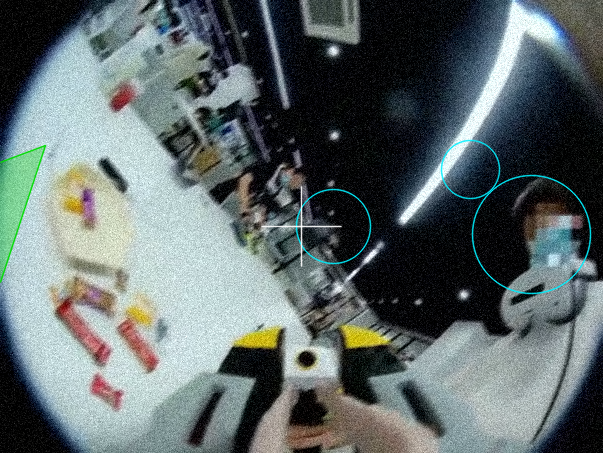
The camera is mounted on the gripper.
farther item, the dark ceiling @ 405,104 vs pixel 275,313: The dark ceiling @ 405,104.
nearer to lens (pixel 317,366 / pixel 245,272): Pixel 317,366.
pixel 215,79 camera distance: 8.6 ft.
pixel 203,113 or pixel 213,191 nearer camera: Pixel 213,191.
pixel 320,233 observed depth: 6.9 ft.
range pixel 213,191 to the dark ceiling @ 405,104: 7.6 ft.
